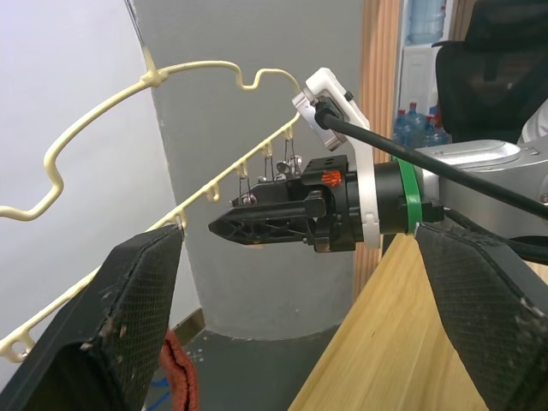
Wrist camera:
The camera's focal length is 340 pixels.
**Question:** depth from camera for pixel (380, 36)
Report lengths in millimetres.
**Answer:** Depth: 525 millimetres.

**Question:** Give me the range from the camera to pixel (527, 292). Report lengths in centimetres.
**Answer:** Approximately 6.2 centimetres.

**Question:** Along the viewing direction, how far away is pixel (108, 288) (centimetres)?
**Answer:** I'd estimate 6.6 centimetres.

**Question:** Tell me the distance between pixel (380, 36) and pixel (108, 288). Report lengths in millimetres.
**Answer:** Best guess: 573 millimetres.

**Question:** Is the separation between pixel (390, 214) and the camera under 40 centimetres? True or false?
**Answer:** True

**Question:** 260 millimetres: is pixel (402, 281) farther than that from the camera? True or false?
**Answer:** True

